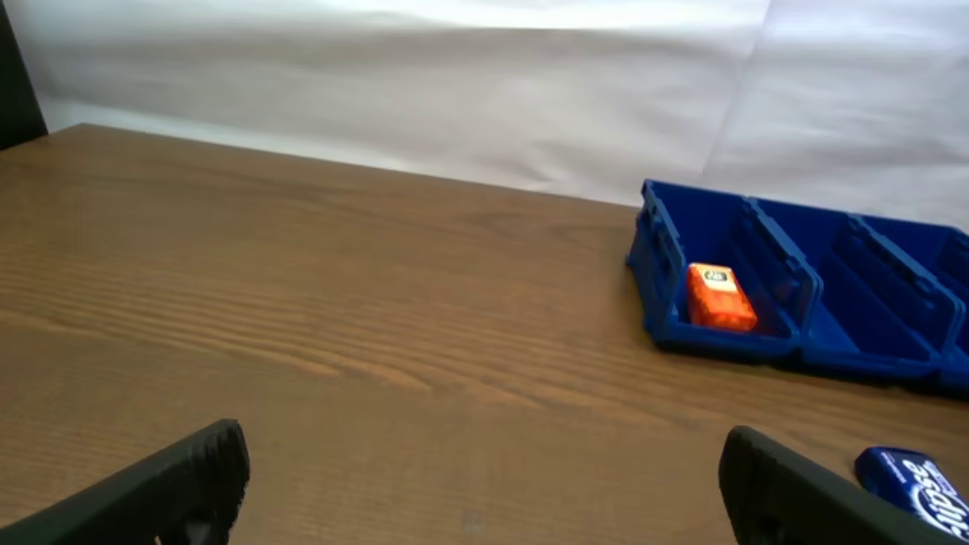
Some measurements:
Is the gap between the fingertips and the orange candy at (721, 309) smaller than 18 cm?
nope
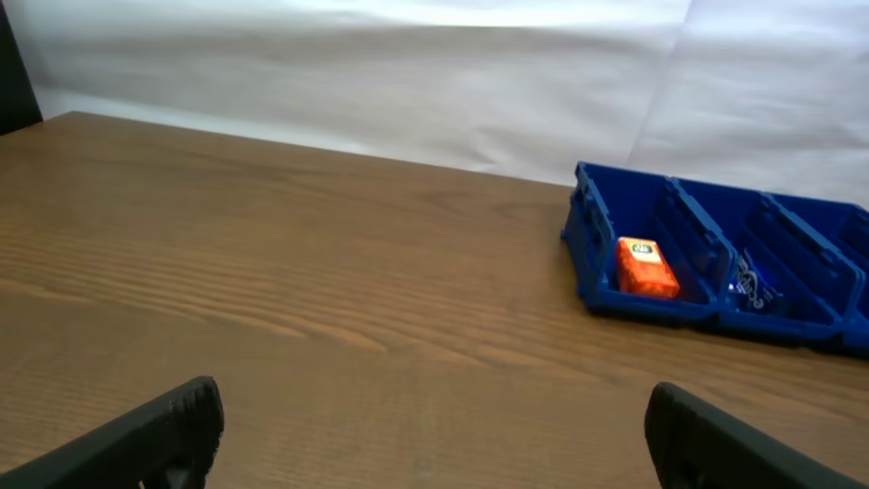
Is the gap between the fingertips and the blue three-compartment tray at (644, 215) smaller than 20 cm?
nope
